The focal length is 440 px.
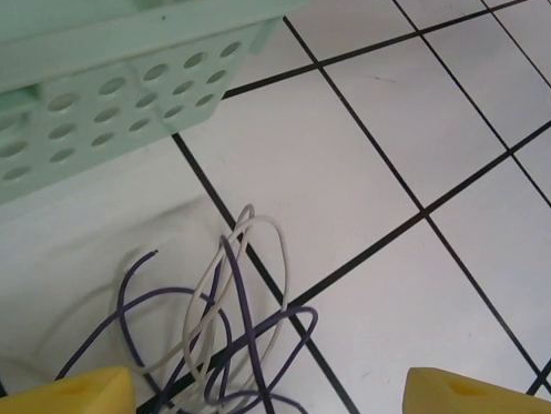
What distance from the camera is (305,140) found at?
0.221 meters

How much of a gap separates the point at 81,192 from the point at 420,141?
0.185 metres

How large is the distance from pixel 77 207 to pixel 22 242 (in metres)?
0.022

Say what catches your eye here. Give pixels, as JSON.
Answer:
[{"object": "pale green basket", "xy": [77, 81]}]

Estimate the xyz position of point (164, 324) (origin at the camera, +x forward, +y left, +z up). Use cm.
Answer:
(15.6, 4.0, -4.3)

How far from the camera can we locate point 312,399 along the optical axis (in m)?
0.166

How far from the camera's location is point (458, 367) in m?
0.200

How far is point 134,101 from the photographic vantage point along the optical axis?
142mm

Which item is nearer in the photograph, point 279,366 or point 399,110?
point 279,366

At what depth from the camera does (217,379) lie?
15.5 centimetres

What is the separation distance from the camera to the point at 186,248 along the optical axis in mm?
172

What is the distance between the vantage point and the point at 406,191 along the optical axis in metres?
0.235

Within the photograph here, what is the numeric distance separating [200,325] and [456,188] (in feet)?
0.556

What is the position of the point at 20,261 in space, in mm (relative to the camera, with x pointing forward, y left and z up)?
(145, 87, -19)

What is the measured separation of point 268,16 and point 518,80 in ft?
0.913

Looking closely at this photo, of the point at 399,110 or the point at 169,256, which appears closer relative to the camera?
the point at 169,256

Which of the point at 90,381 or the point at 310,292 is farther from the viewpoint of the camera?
the point at 310,292

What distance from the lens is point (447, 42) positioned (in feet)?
1.027
